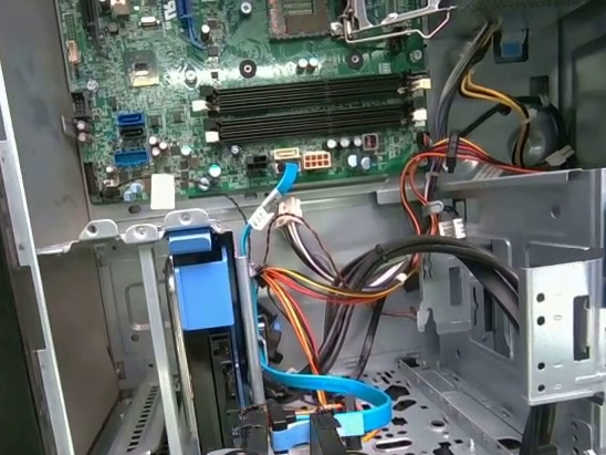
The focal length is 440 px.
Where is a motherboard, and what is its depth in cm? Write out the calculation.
Position in the image: (198, 94)
Opposite edges: (73, 101), (424, 101)
Size in pixels = 424 − 73 = 351 px
Actual size ≈ 23.7 cm
Distance from the camera = focal length × actual size ÷ size in pixels = 440 × 23.7 ÷ 351 = 29.7 cm
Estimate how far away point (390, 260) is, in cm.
28.4
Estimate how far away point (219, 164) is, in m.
0.306
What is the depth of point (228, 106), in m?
0.297
